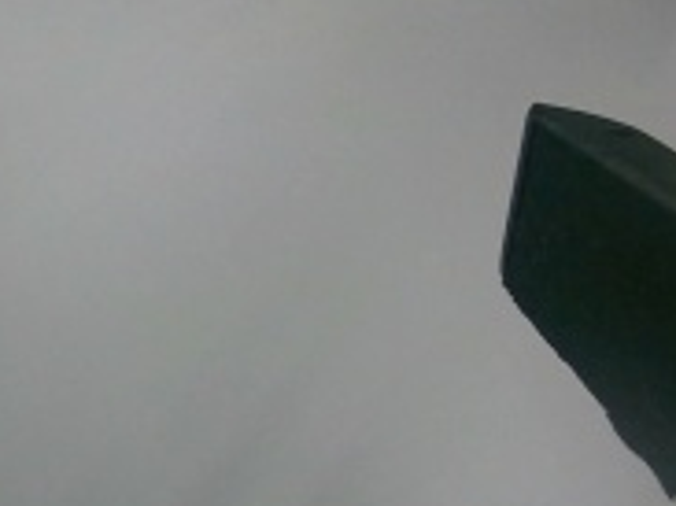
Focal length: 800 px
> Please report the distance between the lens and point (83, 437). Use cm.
roughly 18.5 centimeters
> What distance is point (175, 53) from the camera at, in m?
roughly 0.279 meters
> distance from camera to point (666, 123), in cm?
roughly 31.6 centimeters
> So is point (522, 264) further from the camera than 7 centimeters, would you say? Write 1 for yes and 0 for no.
1
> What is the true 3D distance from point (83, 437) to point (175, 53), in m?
roughly 0.148 meters
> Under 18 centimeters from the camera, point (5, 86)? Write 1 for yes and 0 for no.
0
